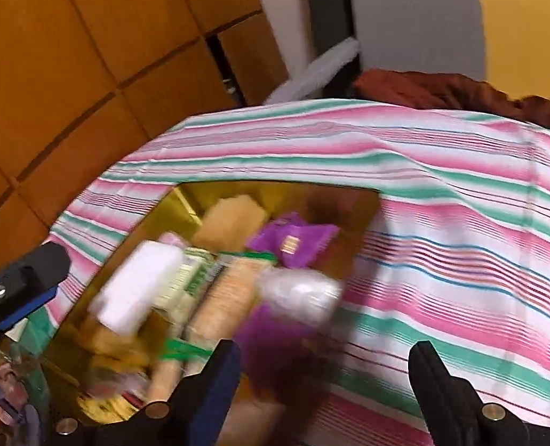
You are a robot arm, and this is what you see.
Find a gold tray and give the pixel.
(176, 201)
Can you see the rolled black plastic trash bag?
No.
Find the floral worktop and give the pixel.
I don't see any floral worktop in this image.
